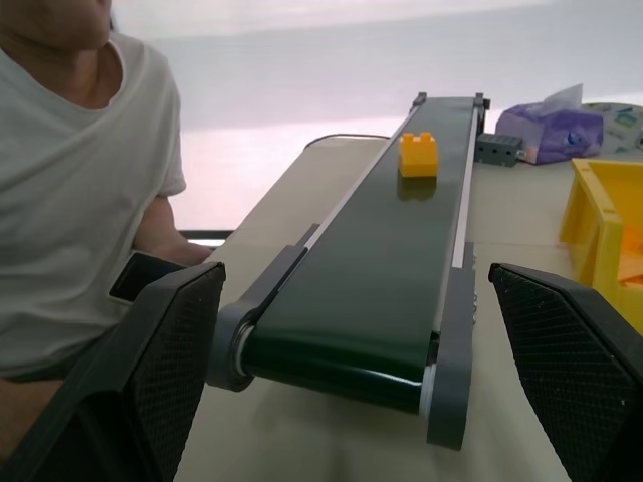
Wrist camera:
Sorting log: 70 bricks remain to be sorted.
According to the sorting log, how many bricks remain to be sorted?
The sorting log states that 70 bricks remain to be sorted.
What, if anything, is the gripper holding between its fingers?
The gripper is not holding anything between its fingers.
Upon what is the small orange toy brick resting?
The small orange toy brick is resting on the dark green conveyor belt.
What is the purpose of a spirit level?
A spirit level is used to check whether a surface is horizontal or vertical.
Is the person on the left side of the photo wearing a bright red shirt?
No, the person's shirt is not bright red.
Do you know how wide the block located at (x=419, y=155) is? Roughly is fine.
3 cm
